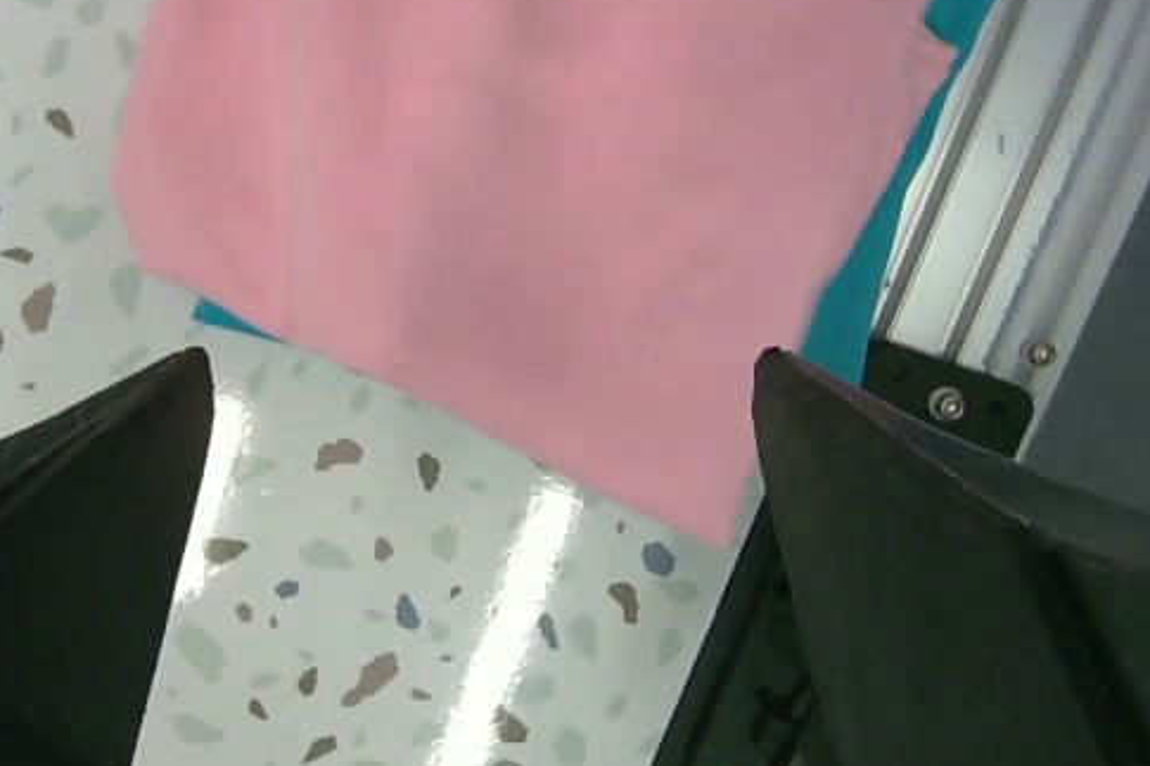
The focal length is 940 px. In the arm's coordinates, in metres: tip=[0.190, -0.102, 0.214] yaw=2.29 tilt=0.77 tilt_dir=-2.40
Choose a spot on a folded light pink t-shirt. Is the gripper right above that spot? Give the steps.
Folded light pink t-shirt: pixel (494, 84)
Spot straight below the gripper: (494, 271)
Gap right in the picture ≈ 0.000 m
Gap up in the picture ≈ 0.058 m
Picture right, in the arm's axes = (cos(yaw), sin(yaw)) = (cos(2.29), sin(2.29)) = (-0.659, 0.752)
Picture up, in the arm's axes = (-sin(yaw), cos(yaw)) = (-0.752, -0.659)
Move = gap right × picture right + gap up × picture up = 0.000 × (-0.659, 0.752) + 0.058 × (-0.752, -0.659) = (-0.044, -0.038) m
Target = tip + move = (0.190, -0.102) + (-0.044, -0.038) = (0.146, -0.140) m
Length of the move = √((-0.044)² + (-0.038)²) = 0.058 m
Lined up (within 0.02 m)? 0.058 ≥ 0.02, so no
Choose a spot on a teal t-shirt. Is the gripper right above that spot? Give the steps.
Teal t-shirt: pixel (885, 238)
Spot straight below the gripper: (494, 271)
Gap right in the picture ≈ 0.137 m
Gap up in the picture ≈ 0.008 m
Picture right, in the arm's axes = (cos(yaw), sin(yaw)) = (cos(2.29), sin(2.29)) = (-0.659, 0.752)
Picture up, in the arm's axes = (-sin(yaw), cos(yaw)) = (-0.752, -0.659)
Move = gap right × picture right + gap up × picture up = 0.137 × (-0.659, 0.752) + 0.008 × (-0.752, -0.659) = (-0.096, 0.098) m
Target = tip + move = (0.190, -0.102) + (-0.096, 0.098) = (0.094, -0.004) m
Length of the move = √((-0.096)² + 0.098²) = 0.137 m
Lined up (within 0.02 m)? 0.137 ≥ 0.02, so no
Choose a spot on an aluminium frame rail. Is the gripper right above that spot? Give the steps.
Aluminium frame rail: pixel (1042, 133)
Spot straight below the gripper: (494, 271)
Gap right in the picture ≈ 0.202 m
Gap up in the picture ≈ 0.046 m
Picture right, in the arm's axes = (cos(yaw), sin(yaw)) = (cos(2.29), sin(2.29)) = (-0.659, 0.752)
Picture up, in the arm's axes = (-sin(yaw), cos(yaw)) = (-0.752, -0.659)
Move = gap right × picture right + gap up × picture up = 0.202 × (-0.659, 0.752) + 0.046 × (-0.752, -0.659) = (-0.168, 0.122) m
Target = tip + move = (0.190, -0.102) + (-0.168, 0.122) = (0.022, 0.020) m
Length of the move = √((-0.168)² + 0.122²) = 0.208 m
Lined up (within 0.02 m)? 0.208 ≥ 0.02, so no
